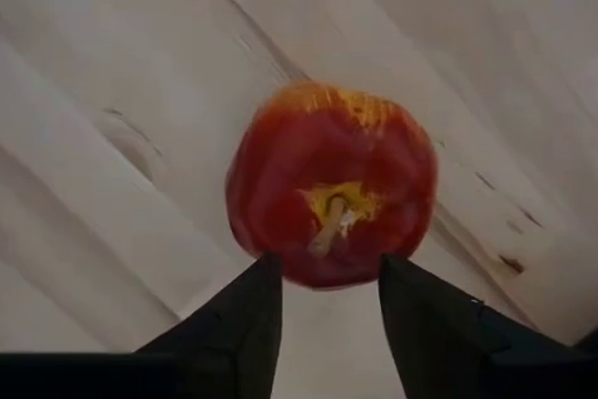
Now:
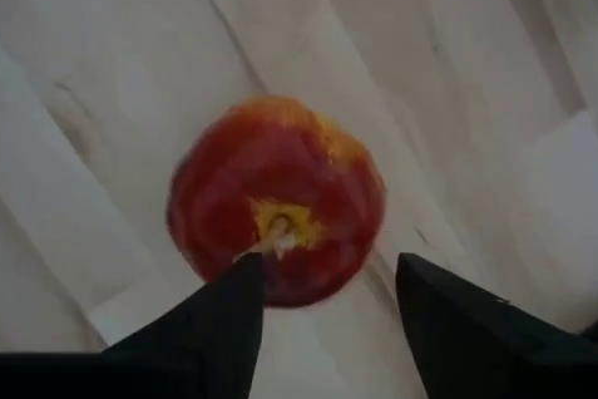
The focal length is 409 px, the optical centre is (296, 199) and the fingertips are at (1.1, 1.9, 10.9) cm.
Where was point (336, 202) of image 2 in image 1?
[384, 168]
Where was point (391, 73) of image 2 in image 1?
[422, 23]
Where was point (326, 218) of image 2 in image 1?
[378, 187]
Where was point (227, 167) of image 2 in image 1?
[269, 167]
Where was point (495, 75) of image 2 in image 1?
out of view
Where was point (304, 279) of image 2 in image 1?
[372, 250]
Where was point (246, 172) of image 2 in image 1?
[288, 166]
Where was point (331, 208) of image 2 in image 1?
[381, 176]
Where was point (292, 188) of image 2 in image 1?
[336, 168]
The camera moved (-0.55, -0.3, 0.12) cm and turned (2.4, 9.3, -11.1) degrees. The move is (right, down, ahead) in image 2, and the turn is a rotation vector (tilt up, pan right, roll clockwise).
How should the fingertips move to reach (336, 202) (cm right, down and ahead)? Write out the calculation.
In image 1: (384, 168)
Lens distortion: small
Without the rotation = (384, 168) rotated by (-2.4, -9.3, 11.1) degrees = (319, 196)
Disparity in x = 319 − 336 = -17 px
Pixels from centre = 319 − 296 = 23 px
Depth = (focal length × move right − pixels from centre × move ahead) ÷ disparity = (409 × (-0.55) − 23 × 0.12) ÷ (-17) = (-224.95 − 2.76) ÷ (-17) = -227.71 ÷ (-17) = 13.4 cm
Right of the camera = (x − centre x) × depth ÷ focal length = (336 − 296) × 13.4 ÷ 409 = 1.3 cm
Down from the camera = (y − centre y) × depth ÷ focal length = (202 − 199) × 13.4 ÷ 409 = 0.1 cm
Offset = (right, down, depth) − fingertips = (1.3, 0.1, 13.4) − (1.1, 1.9, 10.9) = (0.2, -1.8, 2.5) cm
Between the fingers? no
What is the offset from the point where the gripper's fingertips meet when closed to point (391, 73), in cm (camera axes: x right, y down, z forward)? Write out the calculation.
In image 1: (422, 23)
Lens distortion: small, but the point shifts too little to triangulate reliably
Depth ≈ 19.9 cm
Right of the camera = (x − centre x) × depth ÷ focal length = (391 − 296) × 19.9 ÷ 409 = 4.6 cm
Down from the camera = (y − centre y) × depth ÷ focal length = (73 − 199) × 19.9 ÷ 409 = -6.1 cm
Offset = (right, down, depth) − fingertips = (4.6, -6.1, 19.9) − (1.1, 1.9, 10.9) = (3.5, -8.0, 9.0) cm
Between the fingers? no
